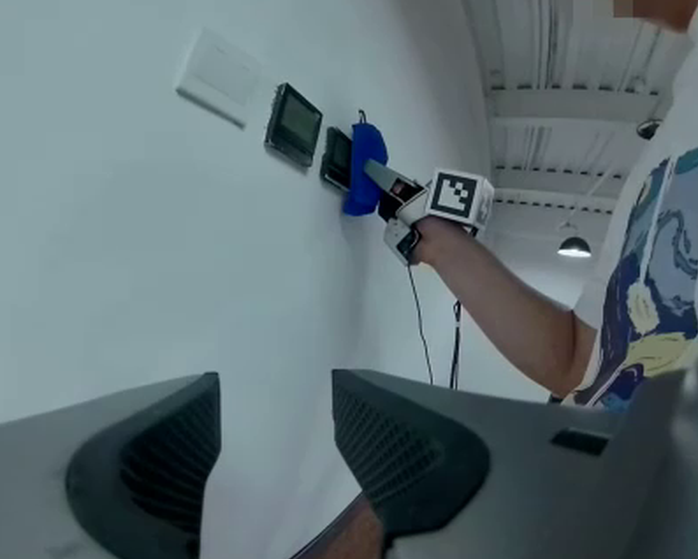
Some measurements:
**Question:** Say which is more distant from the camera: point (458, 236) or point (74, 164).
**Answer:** point (458, 236)

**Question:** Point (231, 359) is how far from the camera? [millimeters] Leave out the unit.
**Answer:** 306

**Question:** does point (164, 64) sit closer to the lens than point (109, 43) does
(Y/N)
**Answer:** N

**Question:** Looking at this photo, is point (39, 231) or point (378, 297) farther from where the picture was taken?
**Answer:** point (378, 297)

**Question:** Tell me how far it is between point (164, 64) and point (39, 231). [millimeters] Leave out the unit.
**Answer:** 193

